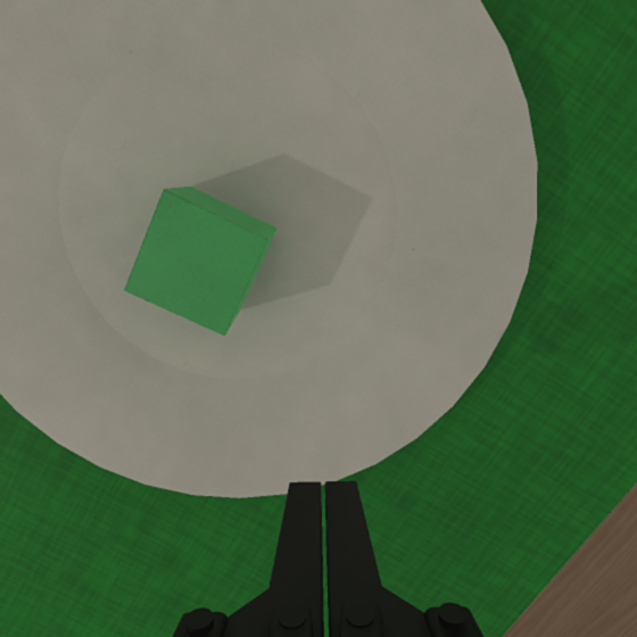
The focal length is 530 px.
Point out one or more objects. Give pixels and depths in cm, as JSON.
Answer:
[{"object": "plate", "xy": [294, 146], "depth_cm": 18.8}, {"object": "cube", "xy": [199, 257], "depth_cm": 16.4}]

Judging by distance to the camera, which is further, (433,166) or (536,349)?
(536,349)

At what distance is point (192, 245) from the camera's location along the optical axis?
163 mm

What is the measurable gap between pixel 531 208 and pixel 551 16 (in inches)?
2.57

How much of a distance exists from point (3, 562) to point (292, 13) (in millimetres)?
257

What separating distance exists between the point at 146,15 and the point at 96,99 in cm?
3.3

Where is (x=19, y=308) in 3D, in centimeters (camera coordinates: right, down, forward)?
(-11.0, -0.4, 19.7)

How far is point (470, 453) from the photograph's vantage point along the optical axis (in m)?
0.224

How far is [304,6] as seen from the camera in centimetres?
17.2

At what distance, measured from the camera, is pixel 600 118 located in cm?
18.9

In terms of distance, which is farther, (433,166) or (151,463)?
(151,463)

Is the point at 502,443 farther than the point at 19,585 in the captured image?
No

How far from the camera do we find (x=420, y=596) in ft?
0.796

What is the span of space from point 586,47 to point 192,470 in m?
0.211

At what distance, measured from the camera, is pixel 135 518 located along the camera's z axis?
0.764ft

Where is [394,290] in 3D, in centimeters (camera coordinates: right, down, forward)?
(2.8, -1.0, 19.9)

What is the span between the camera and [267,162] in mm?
189

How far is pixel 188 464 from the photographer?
0.690ft
